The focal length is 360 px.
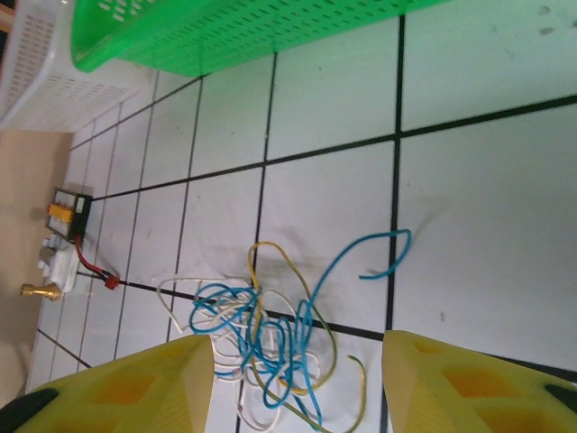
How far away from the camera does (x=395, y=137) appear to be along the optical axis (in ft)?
0.597

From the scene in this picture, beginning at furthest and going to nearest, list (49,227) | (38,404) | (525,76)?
(49,227) → (525,76) → (38,404)

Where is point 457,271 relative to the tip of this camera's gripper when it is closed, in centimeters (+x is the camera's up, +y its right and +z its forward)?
(1.2, 7.0, 5.8)

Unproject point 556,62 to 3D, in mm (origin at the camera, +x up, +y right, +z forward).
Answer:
(62, 105, 138)

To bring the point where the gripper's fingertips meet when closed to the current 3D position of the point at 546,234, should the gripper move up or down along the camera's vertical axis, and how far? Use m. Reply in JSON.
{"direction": "up", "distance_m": 0.029}

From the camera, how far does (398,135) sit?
0.595 feet

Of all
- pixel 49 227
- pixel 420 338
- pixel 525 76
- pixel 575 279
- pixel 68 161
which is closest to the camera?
pixel 420 338

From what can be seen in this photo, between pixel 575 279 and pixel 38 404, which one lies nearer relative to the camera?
pixel 38 404

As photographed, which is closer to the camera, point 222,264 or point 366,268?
point 366,268

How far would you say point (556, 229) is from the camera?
0.130m

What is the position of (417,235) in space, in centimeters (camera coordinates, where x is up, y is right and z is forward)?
(-0.7, 6.0, 16.5)

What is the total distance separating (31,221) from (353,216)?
65.9cm

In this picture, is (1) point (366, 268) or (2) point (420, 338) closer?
(2) point (420, 338)

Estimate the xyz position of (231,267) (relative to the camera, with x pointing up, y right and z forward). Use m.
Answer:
(-0.034, -0.041, 0.256)

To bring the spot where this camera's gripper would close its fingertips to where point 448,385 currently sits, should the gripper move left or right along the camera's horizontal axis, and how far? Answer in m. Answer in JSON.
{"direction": "right", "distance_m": 0.027}

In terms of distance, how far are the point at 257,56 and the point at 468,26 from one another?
0.486ft

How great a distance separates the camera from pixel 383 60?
194mm

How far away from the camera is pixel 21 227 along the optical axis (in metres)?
0.618

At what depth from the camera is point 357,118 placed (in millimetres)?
201

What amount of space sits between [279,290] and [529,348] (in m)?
0.131

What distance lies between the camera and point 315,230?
208 mm

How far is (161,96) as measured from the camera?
388 mm

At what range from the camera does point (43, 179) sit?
642 mm

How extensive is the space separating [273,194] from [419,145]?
101mm

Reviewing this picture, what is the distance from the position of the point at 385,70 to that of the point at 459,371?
16.7cm

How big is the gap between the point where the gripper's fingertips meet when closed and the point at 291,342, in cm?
11.3

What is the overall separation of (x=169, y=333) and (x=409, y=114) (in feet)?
0.818
